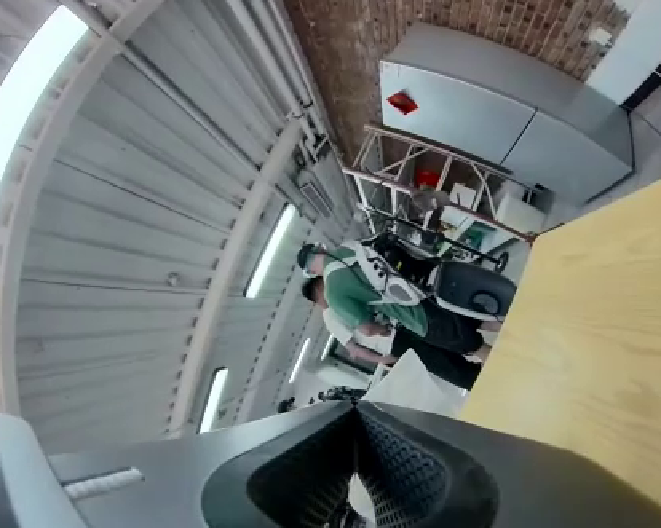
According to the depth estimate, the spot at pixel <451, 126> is 1.26 m from the camera.
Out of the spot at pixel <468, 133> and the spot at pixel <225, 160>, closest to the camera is the spot at pixel <468, 133>.
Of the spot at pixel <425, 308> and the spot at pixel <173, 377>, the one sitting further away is the spot at pixel <173, 377>.
